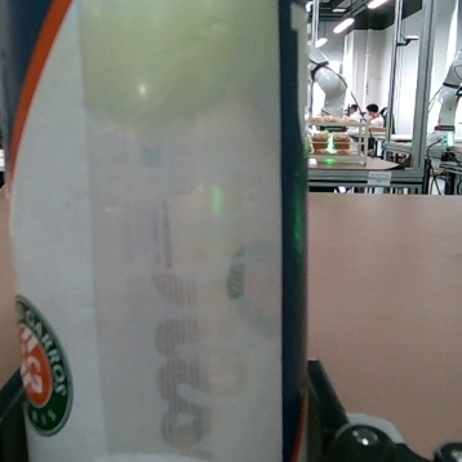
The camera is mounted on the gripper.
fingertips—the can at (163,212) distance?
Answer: About 3.6 in.
